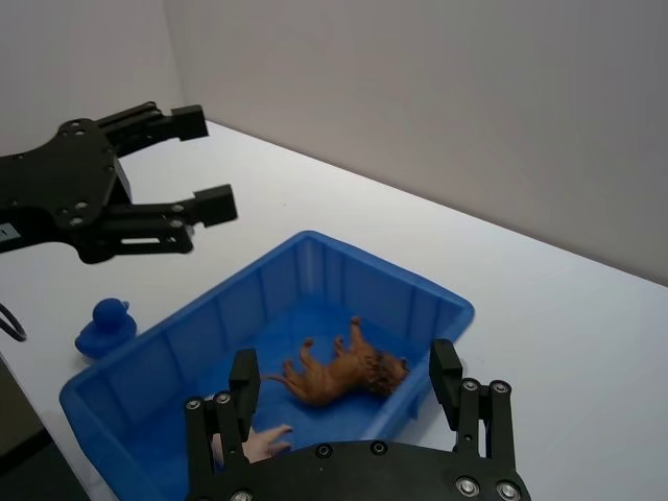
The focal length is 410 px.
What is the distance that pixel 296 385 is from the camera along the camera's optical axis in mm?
326

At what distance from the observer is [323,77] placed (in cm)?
61.4

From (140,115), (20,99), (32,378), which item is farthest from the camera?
(20,99)

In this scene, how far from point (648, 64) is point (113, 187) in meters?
0.446

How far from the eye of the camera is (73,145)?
211mm

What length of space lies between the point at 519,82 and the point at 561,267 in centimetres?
20.9

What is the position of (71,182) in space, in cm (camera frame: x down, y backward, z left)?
(-3.3, -19.3, 12.3)

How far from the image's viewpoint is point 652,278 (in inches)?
17.45

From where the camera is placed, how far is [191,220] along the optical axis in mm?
198

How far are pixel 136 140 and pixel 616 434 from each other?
38.9 cm

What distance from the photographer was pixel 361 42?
544 mm

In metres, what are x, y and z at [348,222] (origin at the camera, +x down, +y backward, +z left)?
(-0.037, -0.540, -0.021)

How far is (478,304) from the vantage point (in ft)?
1.362

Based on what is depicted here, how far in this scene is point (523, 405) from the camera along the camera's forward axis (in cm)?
32.4

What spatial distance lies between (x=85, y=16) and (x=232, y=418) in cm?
80.9

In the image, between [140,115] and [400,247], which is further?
[400,247]

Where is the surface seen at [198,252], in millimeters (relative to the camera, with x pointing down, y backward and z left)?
(1, -493, 160)

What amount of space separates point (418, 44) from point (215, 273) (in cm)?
36.5

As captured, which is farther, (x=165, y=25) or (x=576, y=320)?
(x=165, y=25)

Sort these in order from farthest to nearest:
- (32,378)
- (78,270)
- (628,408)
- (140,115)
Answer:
1. (78,270)
2. (32,378)
3. (628,408)
4. (140,115)

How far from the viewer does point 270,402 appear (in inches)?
12.82

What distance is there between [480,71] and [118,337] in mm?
465

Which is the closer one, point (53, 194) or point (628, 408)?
point (53, 194)
